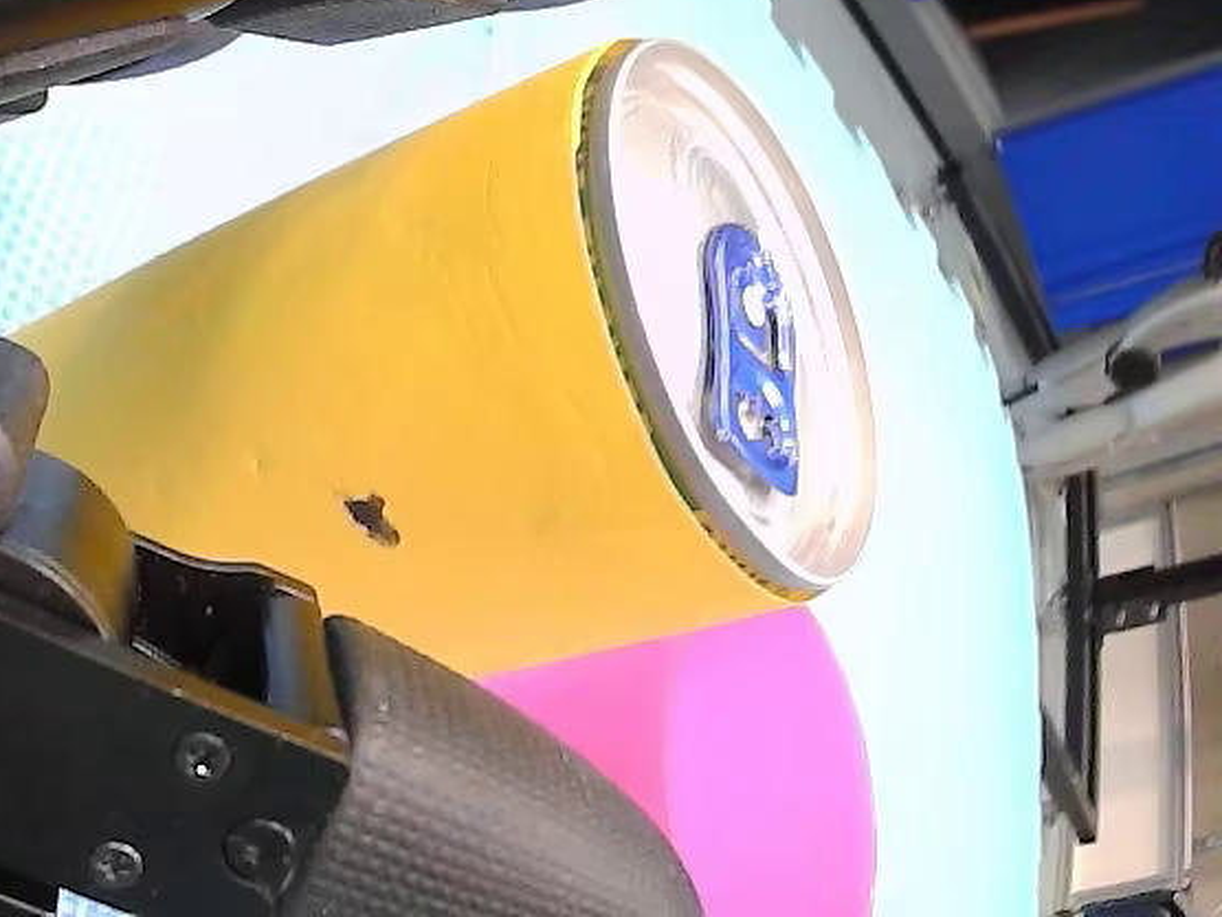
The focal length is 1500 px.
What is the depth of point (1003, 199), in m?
3.104
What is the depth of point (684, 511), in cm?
11.1
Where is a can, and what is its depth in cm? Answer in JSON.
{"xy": [515, 383], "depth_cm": 11.3}
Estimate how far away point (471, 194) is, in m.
0.116
